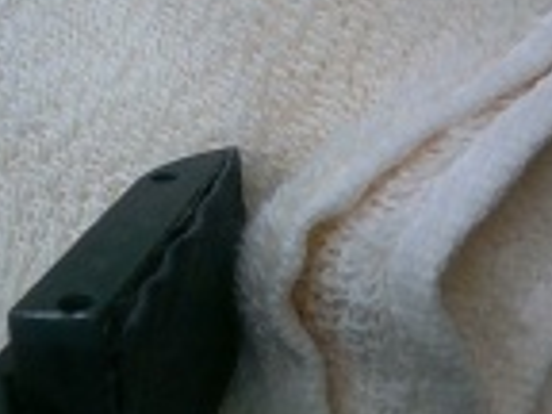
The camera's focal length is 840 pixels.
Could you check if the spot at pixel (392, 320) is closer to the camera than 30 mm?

No.

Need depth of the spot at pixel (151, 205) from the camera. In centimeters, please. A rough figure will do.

Around 8 cm.

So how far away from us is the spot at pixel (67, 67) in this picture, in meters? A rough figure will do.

Around 0.10 m.

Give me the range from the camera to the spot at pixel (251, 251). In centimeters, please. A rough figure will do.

Around 9 cm.

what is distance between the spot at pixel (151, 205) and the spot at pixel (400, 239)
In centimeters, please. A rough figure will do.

Around 2 cm.

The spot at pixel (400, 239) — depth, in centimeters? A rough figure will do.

Around 8 cm.

